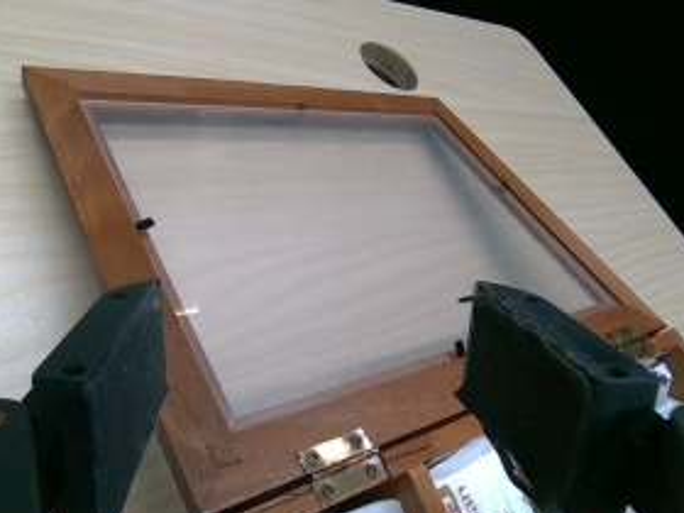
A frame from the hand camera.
the hinge @ (343,465) real width	0.015 m
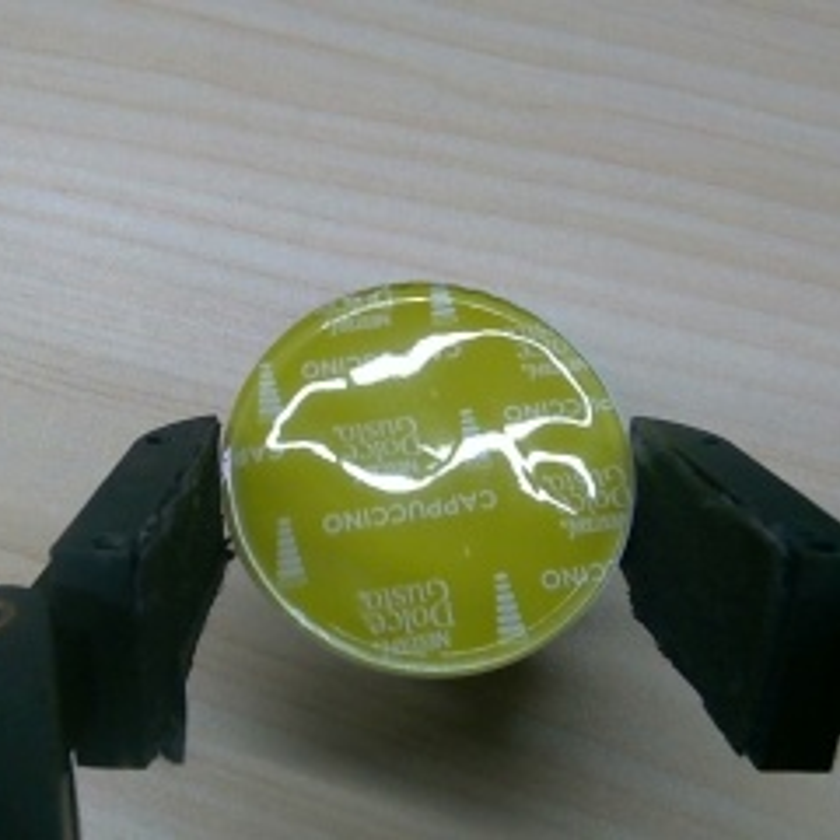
the yellow-topped capsule @ (432,477) real width	0.045 m
